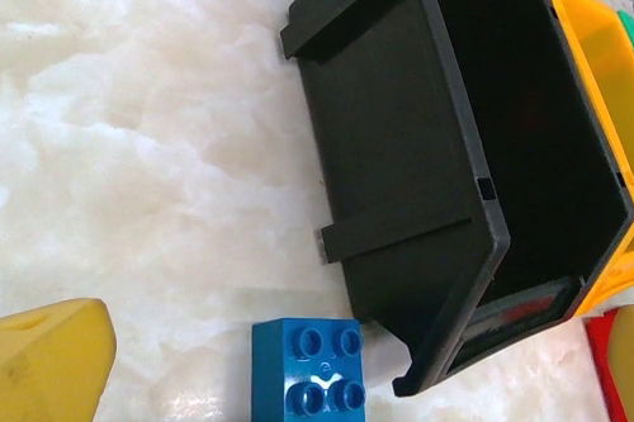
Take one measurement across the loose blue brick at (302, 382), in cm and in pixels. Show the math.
Actual size ≈ 3.5 cm
Endpoints: (252, 382), (363, 382)
Size in the image = 363 − 252 = 111 px
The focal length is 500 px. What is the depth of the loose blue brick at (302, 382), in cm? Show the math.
Distance = focal length × actual size / size in the image = 500 × 3.5 / 111 = 15.8 cm
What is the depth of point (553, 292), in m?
0.215
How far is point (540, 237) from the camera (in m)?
0.245
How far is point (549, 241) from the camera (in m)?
0.242
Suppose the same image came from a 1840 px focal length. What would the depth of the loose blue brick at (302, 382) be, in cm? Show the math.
Distance = focal length × actual size / size in the image = 1840 × 3.5 / 111 = 58.0 cm
